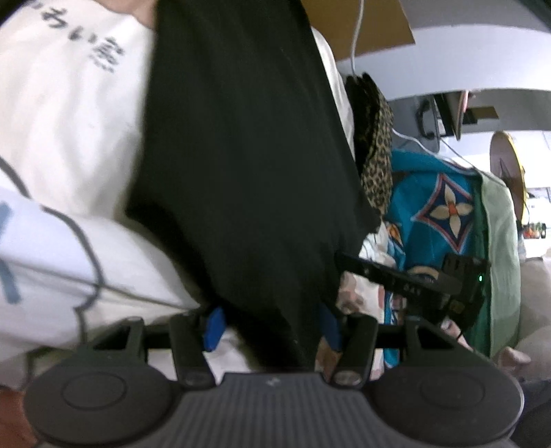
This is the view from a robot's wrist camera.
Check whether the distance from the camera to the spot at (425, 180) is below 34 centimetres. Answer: No
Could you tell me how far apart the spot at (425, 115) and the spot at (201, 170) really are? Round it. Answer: Straight line: 97 centimetres.
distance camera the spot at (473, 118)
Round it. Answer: Close to 232 centimetres.
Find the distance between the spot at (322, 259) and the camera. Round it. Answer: Roughly 27 centimetres from the viewpoint.
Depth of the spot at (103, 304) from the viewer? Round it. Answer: Its depth is about 9 centimetres.
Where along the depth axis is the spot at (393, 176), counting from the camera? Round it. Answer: 62 centimetres or so.
